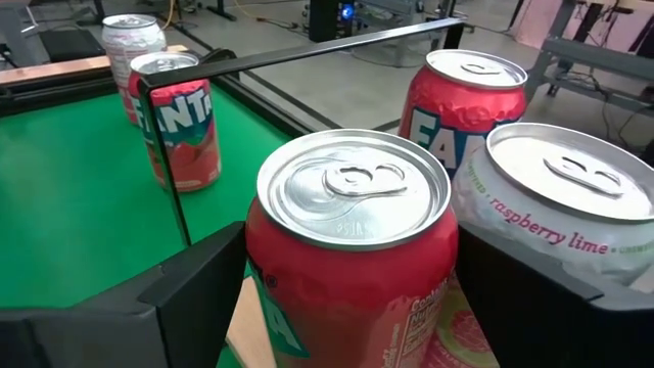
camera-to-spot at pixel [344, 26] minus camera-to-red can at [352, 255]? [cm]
291.3 cm.
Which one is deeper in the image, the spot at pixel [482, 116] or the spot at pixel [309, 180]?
The spot at pixel [482, 116].
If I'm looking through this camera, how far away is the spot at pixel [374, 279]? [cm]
7.9 cm.
